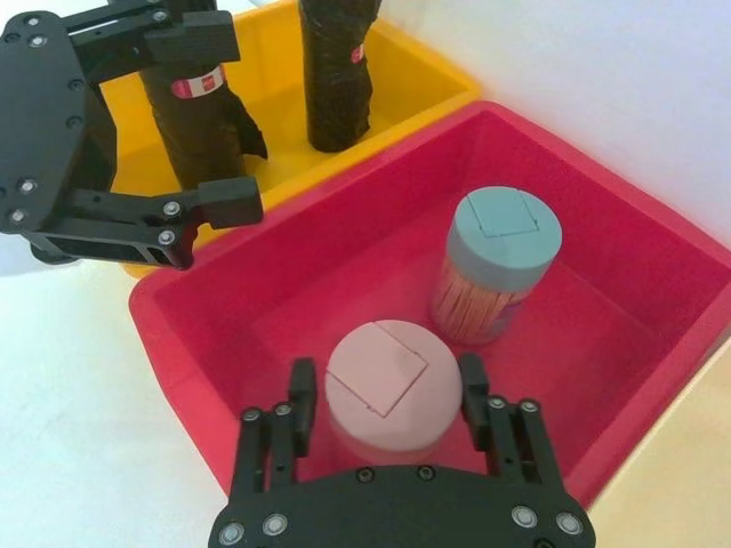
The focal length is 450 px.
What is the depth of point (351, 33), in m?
0.27
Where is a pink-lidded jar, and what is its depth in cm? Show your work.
Location: (395, 387)
Edge pixels: (324, 387), (460, 387)
Span in the image = 460 − 324 = 136 px
Physical span ≈ 4.3 cm
Distance = focal length × physical span / span in the image = 450 × 4.3 / 136 = 14.2 cm
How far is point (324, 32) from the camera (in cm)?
26.2
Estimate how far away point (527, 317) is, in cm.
26.3
